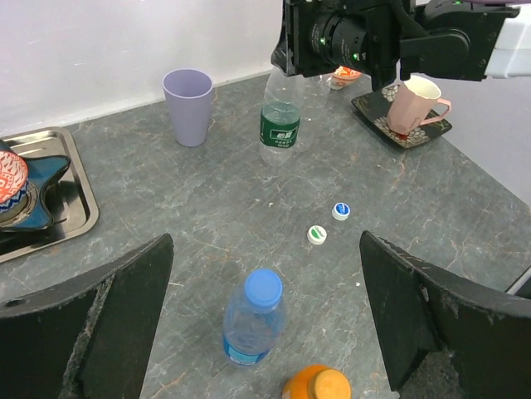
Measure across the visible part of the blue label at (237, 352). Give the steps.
True span ≈ 4.3 cm
Edge pixels: (224, 348), (260, 359)
Span in pixels = sqrt((260 - 224)^2 + (359 - 348)^2) = 38 px
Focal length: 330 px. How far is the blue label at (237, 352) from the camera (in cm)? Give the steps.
Distance from the camera = focal length * true span / span in pixels = 330 * 4.3 / 38 = 37.3 cm
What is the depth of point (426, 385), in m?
0.089
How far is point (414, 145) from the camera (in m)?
0.733
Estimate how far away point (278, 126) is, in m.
0.536
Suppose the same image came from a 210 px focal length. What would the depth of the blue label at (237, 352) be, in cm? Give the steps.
Distance from the camera = focal length * true span / span in pixels = 210 * 4.3 / 38 = 23.8 cm
